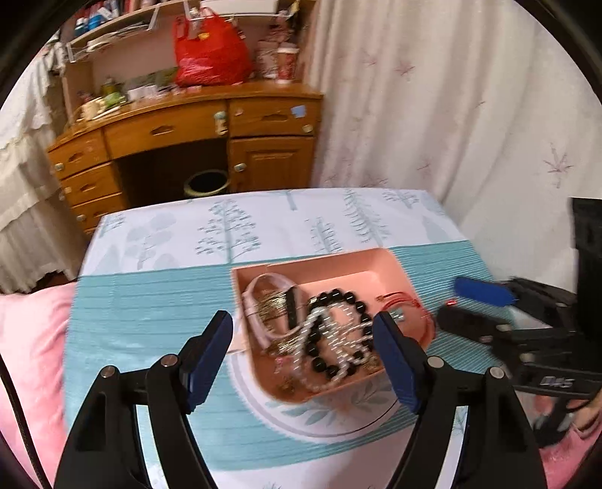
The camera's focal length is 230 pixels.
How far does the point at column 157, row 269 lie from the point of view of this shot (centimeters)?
25.7cm
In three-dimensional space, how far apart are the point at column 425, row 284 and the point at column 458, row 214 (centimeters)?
23.8cm
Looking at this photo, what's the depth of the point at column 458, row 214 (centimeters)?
40.7cm
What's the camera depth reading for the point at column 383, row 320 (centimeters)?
9.7cm
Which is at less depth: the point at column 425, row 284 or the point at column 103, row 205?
the point at column 425, row 284
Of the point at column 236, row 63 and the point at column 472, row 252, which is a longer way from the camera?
the point at column 236, row 63
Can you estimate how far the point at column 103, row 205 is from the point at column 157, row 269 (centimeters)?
89.4cm
